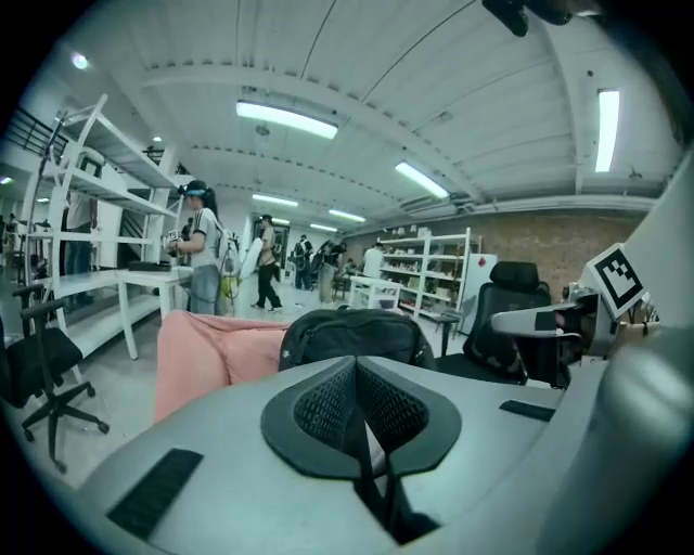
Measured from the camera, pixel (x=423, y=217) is 405 centimeters away.
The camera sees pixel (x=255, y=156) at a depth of 249 centimeters.
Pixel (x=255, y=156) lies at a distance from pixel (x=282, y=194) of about 188 centimeters.
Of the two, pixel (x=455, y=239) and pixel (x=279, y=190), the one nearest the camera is pixel (x=455, y=239).
